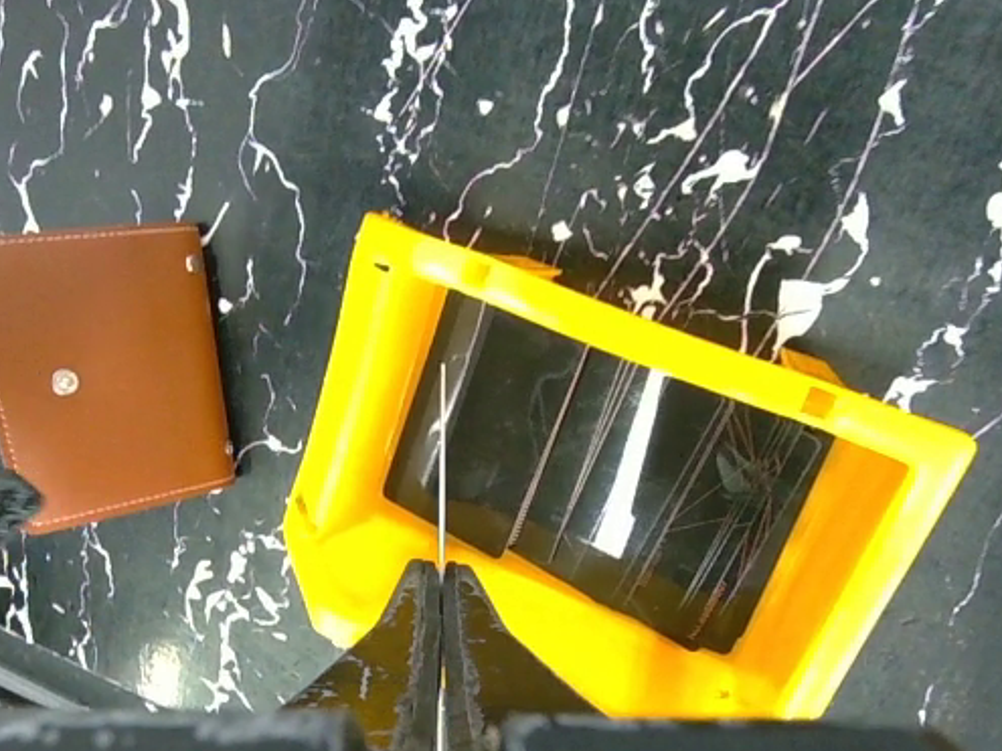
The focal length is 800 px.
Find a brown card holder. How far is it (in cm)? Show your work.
Position in the image: (88, 320)
Endpoints: (71, 231), (118, 514)
Size in pixels = √((118 − 71)² + (514 − 231)²) = 287 px
True size ≈ 10.3 cm
Distance = focal length × true size / size in pixels = 800 × 10.3 / 287 = 28.7 cm
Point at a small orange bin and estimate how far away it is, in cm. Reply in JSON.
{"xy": [893, 468], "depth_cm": 19.3}
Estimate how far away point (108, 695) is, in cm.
39.1
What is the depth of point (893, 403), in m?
0.25
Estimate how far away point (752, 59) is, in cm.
23.7
